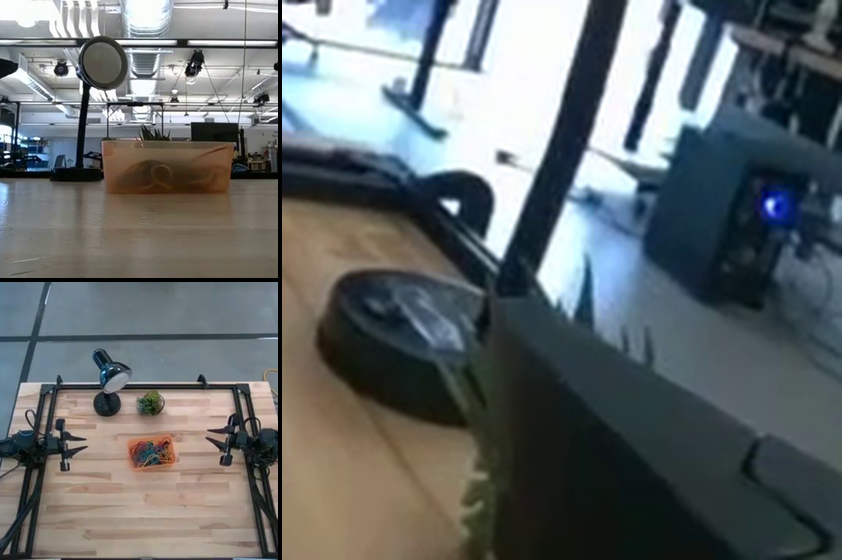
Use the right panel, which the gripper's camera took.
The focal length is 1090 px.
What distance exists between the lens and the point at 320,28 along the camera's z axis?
15.561 feet

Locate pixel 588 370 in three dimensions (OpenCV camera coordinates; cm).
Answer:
(0.2, 0.7, 9.3)

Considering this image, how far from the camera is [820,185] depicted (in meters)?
3.818

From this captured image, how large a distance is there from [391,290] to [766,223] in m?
3.258

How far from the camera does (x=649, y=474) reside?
78 millimetres

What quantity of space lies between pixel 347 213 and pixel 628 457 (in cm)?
74.6

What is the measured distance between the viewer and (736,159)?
372.9cm

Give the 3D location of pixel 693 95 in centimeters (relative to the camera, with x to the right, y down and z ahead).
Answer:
(49.8, -74.1, 455.0)

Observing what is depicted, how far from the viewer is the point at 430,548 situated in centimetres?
44.7

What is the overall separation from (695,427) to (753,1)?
13.649 feet

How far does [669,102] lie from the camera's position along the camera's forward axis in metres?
4.702

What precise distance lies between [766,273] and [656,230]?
0.406 m

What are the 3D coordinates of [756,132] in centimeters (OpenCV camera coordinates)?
(61.1, -49.1, 379.6)

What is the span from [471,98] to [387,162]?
4.281 meters

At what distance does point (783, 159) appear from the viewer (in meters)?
3.742

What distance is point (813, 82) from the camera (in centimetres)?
414.6

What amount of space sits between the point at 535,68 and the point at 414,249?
4.589m

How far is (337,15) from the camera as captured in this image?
476.2 cm
